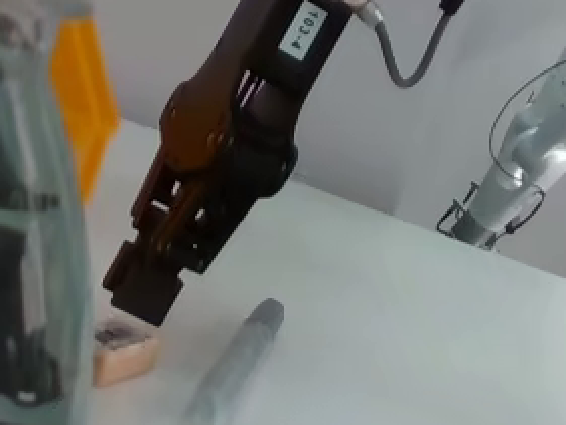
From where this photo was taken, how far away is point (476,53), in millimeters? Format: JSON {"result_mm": 2532}
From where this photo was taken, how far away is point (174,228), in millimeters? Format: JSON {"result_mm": 405}
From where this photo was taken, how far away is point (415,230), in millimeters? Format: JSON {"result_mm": 752}
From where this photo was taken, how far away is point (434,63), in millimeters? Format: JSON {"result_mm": 790}
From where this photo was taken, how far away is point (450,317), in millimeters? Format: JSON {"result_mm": 608}
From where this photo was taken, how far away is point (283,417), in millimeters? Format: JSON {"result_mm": 437}
